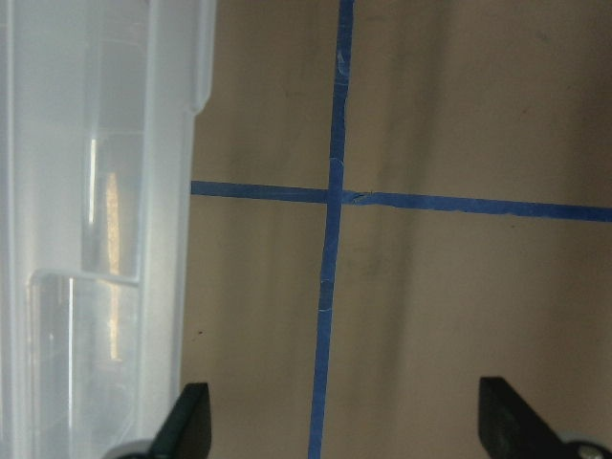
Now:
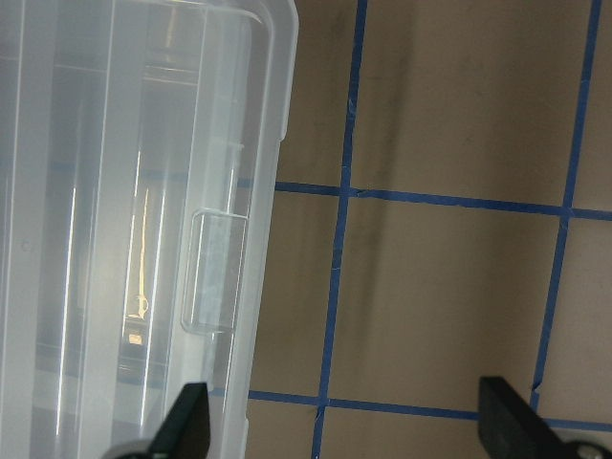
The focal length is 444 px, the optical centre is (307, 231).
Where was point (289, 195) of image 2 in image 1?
[249, 203]
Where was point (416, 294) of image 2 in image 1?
[445, 345]
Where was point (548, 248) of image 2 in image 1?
out of view
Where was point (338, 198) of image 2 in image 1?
[325, 206]
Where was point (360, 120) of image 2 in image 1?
[357, 86]
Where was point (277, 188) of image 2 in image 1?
[229, 193]
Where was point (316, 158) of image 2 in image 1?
[291, 146]
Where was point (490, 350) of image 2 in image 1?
[553, 423]
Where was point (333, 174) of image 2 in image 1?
[316, 171]
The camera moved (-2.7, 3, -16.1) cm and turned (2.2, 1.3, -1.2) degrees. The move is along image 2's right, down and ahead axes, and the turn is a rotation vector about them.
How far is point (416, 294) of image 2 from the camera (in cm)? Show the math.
Match in image 1: (445, 345)
Lens distortion: small
Without the rotation = (445, 345) rotated by (-2.2, -1.3, 1.2) degrees = (433, 365)
Disparity in y = 365 − 294 = 71 px
Pixels from centre = 365 − 231 = 134 px
Depth = (focal length × move down − pixels from centre × move ahead) / disparity = (444 × 3 − 134 × (-16.1)) / 71 = (1332 − (-2157.4)) / 71 = 3489.4 / 71 = 49.1 cm
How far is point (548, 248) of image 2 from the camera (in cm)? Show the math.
Match in image 1: out of view, so can't triangulate
Depth by eye ≈ 47.9 cm
